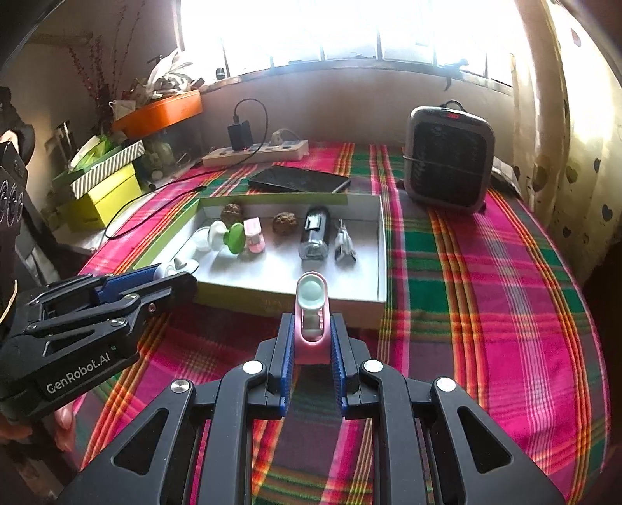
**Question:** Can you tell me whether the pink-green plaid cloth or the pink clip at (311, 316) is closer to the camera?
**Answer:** The pink clip

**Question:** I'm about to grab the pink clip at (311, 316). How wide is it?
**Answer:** ~1.7cm

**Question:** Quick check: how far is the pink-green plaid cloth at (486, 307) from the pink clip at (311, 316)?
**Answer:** ~16.6cm

